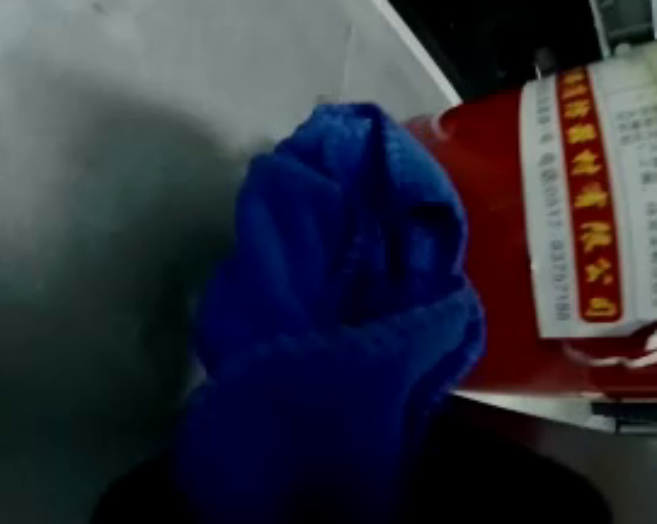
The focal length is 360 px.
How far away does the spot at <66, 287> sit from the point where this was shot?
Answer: 102 mm or so.
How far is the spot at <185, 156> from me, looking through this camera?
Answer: That's 135 mm.
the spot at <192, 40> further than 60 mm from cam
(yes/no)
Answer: yes
